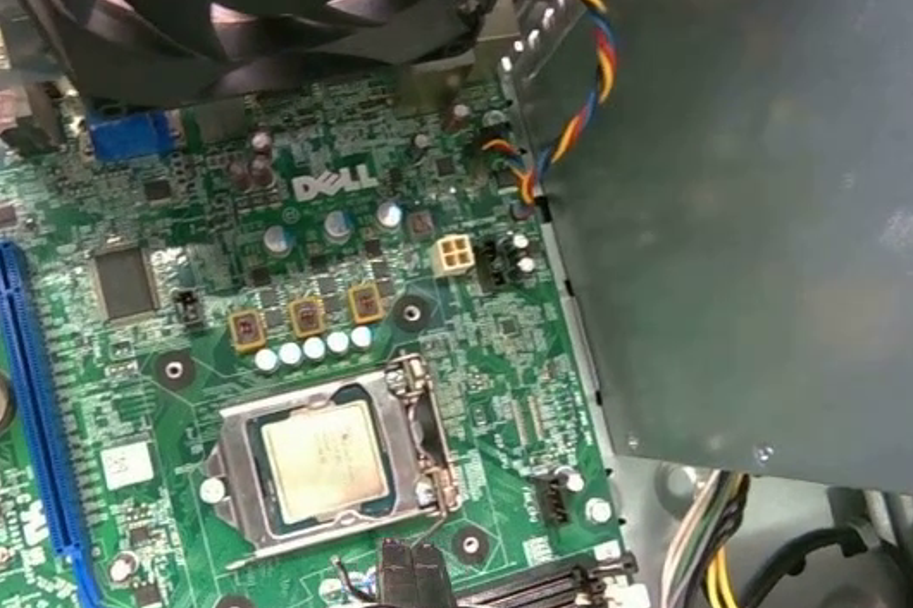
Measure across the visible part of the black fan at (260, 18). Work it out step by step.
Real span ≈ 9.5 cm
Edge pixels: (35, 18), (481, 18)
Span in pixels = 481 - 35 = 446 px
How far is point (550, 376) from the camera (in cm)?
22.3
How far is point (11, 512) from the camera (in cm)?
19.6
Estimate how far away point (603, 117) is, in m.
0.191
